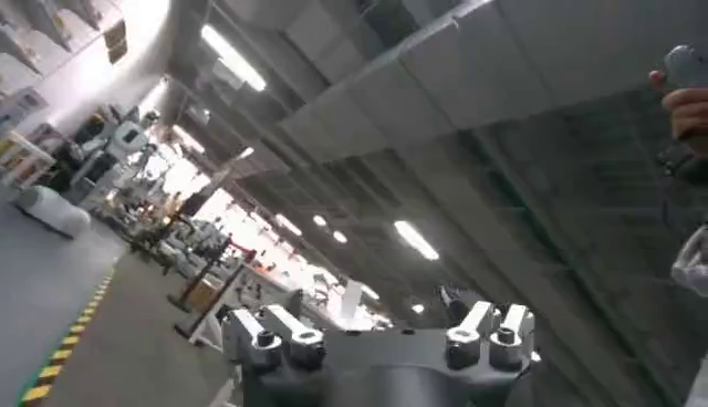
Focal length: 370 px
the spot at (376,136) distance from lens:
4.57 meters
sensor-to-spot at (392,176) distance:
5.93 meters
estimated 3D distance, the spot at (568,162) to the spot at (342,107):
2.64 meters
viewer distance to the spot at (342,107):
4.55 meters
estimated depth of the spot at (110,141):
4.44 meters
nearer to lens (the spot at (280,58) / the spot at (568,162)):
the spot at (568,162)
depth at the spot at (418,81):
3.35 meters
